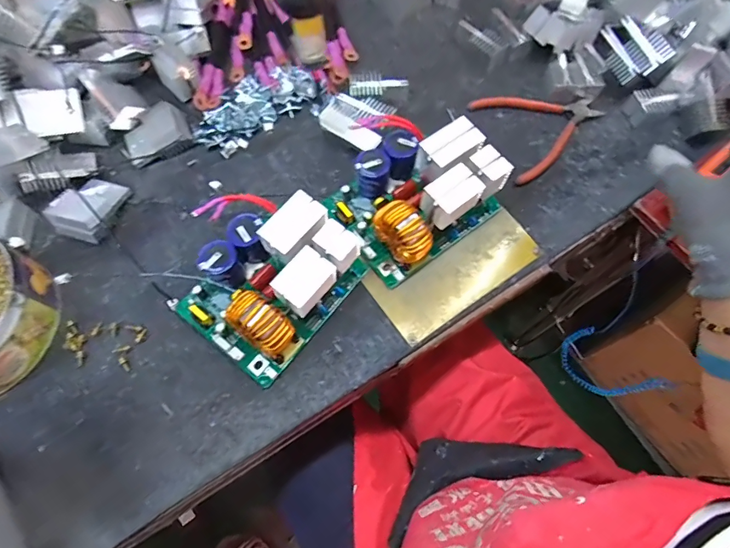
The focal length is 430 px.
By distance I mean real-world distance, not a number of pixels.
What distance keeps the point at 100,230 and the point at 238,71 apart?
259 millimetres

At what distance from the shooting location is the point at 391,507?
487mm

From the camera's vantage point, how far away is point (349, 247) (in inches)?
14.47

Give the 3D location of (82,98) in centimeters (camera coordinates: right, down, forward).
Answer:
(-30.7, -19.1, 47.1)

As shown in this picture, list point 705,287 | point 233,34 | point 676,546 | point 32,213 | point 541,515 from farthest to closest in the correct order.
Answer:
point 233,34 > point 32,213 > point 705,287 > point 541,515 > point 676,546

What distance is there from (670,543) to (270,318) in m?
0.293

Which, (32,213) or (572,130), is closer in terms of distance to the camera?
(32,213)

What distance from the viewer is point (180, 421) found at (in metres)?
0.380

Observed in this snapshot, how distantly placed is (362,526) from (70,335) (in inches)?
13.78

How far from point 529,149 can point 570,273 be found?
55.6 centimetres

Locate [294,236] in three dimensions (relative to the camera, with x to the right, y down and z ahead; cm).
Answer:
(-6.1, -3.2, 37.3)

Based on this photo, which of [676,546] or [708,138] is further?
[708,138]

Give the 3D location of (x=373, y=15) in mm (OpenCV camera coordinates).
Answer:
(11, -349, 584)

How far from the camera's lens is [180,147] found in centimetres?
49.0

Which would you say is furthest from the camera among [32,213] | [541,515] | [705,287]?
[32,213]

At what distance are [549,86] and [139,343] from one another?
0.527m

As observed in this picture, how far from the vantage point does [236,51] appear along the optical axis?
0.544 m

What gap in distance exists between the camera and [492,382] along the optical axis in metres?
0.509

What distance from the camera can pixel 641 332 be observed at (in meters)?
0.815

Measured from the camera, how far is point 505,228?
17.67 inches

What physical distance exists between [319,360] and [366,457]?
0.182 meters

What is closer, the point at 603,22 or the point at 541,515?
the point at 541,515

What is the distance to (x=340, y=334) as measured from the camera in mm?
412
